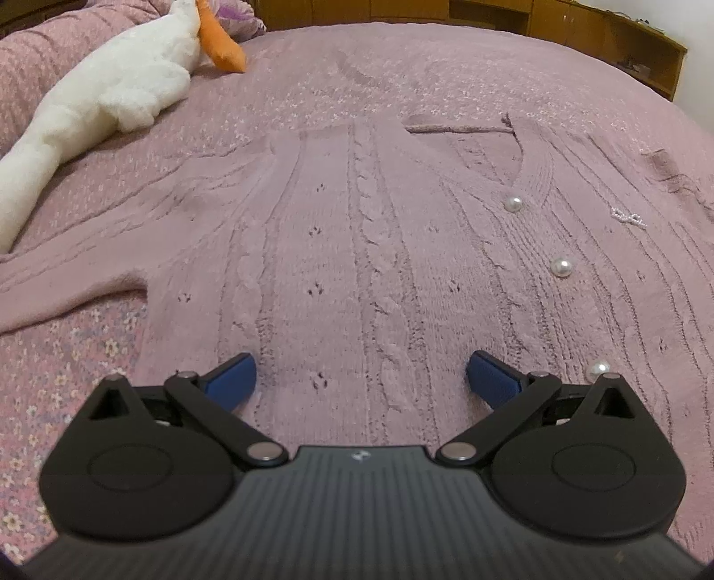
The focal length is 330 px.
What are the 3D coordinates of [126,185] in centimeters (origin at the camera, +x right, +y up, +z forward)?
(-26.2, 9.8, 28.5)

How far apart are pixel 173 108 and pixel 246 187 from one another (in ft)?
1.310

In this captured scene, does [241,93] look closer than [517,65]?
Yes

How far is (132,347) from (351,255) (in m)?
0.141

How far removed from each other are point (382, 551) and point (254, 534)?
0.020m

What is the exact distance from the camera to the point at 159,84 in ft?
1.300

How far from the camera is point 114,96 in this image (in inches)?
13.32

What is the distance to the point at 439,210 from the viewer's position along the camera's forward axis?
21.6cm

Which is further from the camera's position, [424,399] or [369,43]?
[369,43]

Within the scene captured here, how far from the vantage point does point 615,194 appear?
233mm

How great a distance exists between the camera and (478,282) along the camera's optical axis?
0.565 feet

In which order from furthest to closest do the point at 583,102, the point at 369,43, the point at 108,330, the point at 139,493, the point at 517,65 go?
1. the point at 369,43
2. the point at 517,65
3. the point at 583,102
4. the point at 108,330
5. the point at 139,493

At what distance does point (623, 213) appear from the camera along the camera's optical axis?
8.40 inches

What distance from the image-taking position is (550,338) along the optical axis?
0.483 ft

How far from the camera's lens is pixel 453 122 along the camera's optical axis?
1.055 ft

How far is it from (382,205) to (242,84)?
46.2 centimetres

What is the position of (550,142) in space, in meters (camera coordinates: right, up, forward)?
(0.202, 0.143, 0.294)
